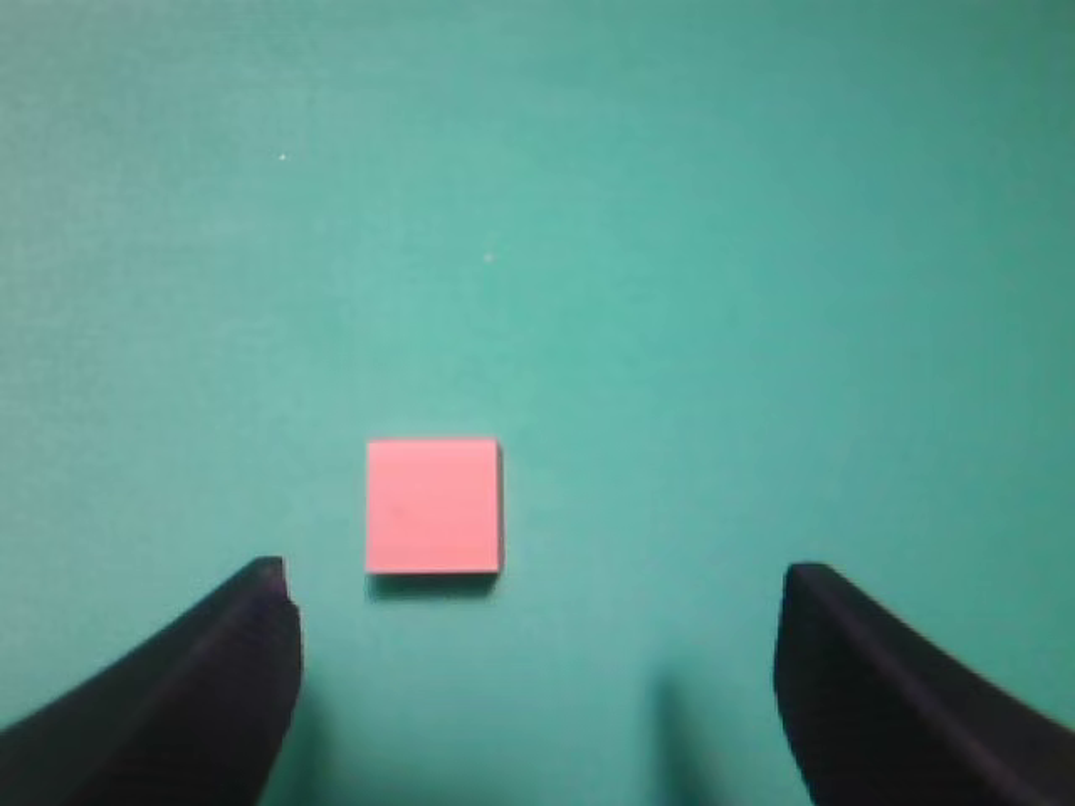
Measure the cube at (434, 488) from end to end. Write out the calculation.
True span ≈ 3.1 cm
Edge pixels: (434, 440), (434, 573)
Span in the image = 573 - 440 = 133 px
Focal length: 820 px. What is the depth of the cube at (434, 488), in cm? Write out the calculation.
Depth = focal length · true span / span in the image = 820 · 3.1 / 133 = 19.1 cm
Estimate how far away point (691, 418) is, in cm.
22.9
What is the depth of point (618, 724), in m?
0.213
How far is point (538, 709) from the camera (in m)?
0.213
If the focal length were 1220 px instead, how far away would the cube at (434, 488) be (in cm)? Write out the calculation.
Depth = focal length · true span / span in the image = 1220 · 3.1 / 133 = 28.4 cm
